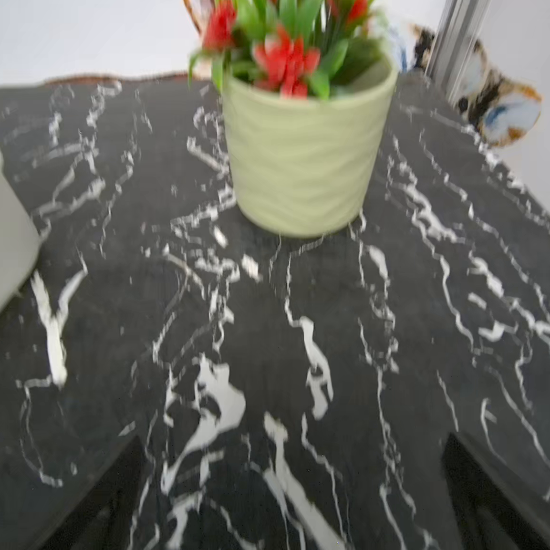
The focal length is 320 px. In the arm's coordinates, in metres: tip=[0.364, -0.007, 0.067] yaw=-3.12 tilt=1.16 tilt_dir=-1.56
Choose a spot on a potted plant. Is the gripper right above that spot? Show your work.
Potted plant: at (303, 71)
Where the gripper would land: (294, 485)
Gap right in the image ≈ 0.000 m
Gap up in the image ≈ 0.145 m
Image right, in the arm's axes = (cos(yaw), sin(yaw)) = (cos(-3.12), sin(-3.12)) = (-1.000, -0.022)
Image up, in the arm's axes = (-sin(yaw), cos(yaw)) = (0.022, -1.000)
Move = gap right × image right + gap up × image up = 0.000 × (-1.000, -0.022) + 0.145 × (0.022, -1.000) = (0.003, -0.145) m
Goal = tip + move = (0.364, -0.007) + (0.003, -0.145) = (0.367, -0.152) m
Distance to move = √(0.003² + (-0.145)²) = 0.145 m
Lined up (within 0.02 m)? 0.145 ≥ 0.02, so no
